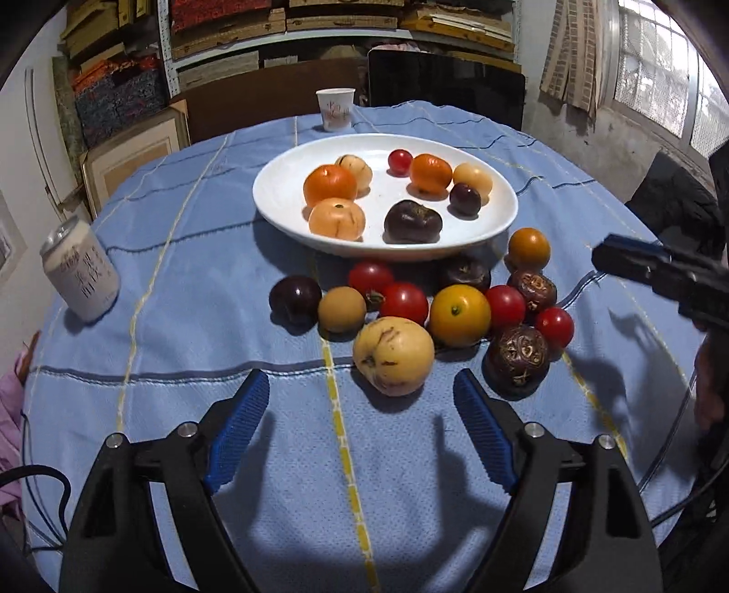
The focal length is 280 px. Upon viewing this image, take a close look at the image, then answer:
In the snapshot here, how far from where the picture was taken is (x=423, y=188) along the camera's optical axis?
0.26 metres

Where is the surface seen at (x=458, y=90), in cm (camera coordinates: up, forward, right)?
(110.0, 109.7, 51.4)

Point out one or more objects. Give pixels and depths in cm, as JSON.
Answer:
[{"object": "paper cup", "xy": [336, 109], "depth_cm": 42.3}, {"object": "dark plum", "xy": [295, 299], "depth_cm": 16.5}, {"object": "blue tablecloth", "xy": [182, 256], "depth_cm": 23.1}, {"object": "dark patterned fruit", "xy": [517, 358], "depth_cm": 13.6}, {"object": "white plate", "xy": [283, 201], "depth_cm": 25.0}, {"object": "pale yellow apple", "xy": [394, 356], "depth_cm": 12.6}]

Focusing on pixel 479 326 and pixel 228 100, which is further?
pixel 228 100

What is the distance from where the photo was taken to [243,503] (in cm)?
10.4

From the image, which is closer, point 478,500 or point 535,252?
point 478,500

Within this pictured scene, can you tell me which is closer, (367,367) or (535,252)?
(367,367)

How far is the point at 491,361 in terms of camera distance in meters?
0.14

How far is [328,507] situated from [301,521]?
0.050ft

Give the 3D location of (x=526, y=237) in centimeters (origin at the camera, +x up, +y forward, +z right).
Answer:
(5.1, 19.3, 13.3)

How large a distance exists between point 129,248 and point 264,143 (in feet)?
1.05

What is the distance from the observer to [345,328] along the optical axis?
6.55 inches

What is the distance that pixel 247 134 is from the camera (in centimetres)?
49.2

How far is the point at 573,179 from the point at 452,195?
0.32 metres

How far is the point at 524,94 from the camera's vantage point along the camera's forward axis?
45.33 inches

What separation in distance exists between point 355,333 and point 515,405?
0.11 m

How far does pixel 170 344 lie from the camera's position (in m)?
0.17

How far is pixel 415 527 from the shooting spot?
3.87 inches
